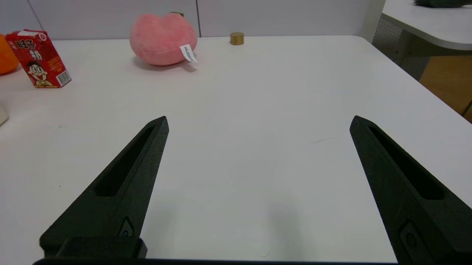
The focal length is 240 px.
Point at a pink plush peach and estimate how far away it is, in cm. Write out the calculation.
Location: (164, 38)
Opposite edges: (130, 41), (196, 37)
Size in pixels = √((196 - 130)² + (41 - 37)²) = 66 px
Physical size ≈ 12.0 cm
Distance = focal length × physical size / size in pixels = 240 × 12.0 / 66 = 43.6 cm
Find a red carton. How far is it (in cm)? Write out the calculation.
Location: (37, 58)
Opposite edges: (22, 67), (55, 49)
Size in pixels = √((55 - 22)² + (67 - 49)²) = 38 px
Physical size ≈ 5.9 cm
Distance = focal length × physical size / size in pixels = 240 × 5.9 / 38 = 37.3 cm
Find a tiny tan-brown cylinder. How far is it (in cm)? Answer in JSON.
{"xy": [237, 38], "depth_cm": 54.0}
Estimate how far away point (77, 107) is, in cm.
35.6
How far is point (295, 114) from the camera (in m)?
0.324
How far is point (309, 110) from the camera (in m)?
0.330
